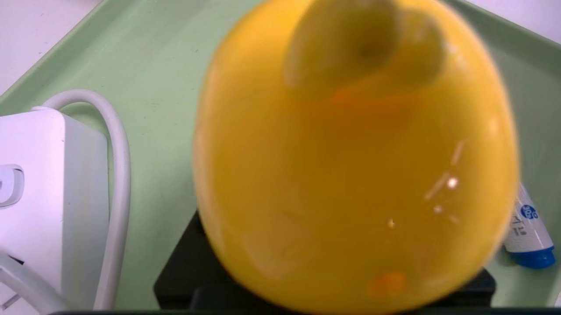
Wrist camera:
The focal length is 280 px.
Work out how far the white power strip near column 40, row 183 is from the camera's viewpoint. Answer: It's roughly 0.110 m from the lens.
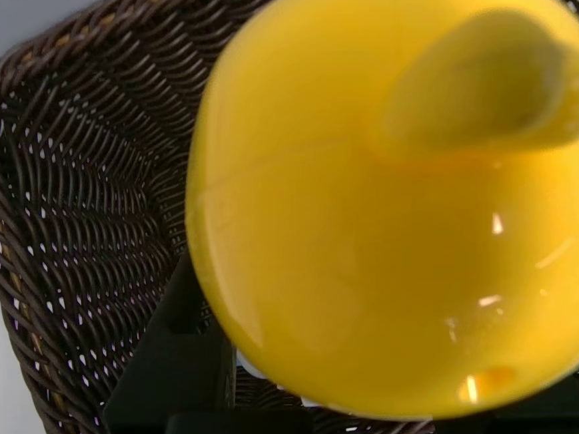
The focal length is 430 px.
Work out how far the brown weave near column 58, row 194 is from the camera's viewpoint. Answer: It's roughly 0.191 m from the lens.
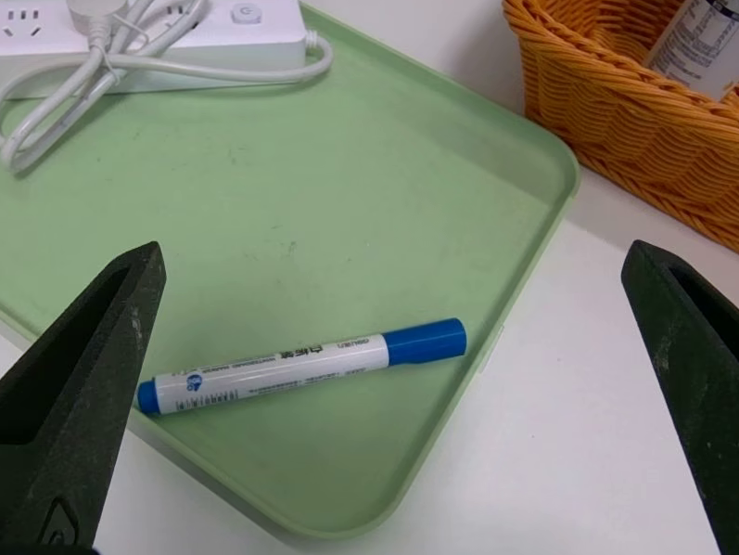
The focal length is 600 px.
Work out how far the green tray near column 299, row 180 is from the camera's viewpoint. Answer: It's roughly 0.329 m from the lens.
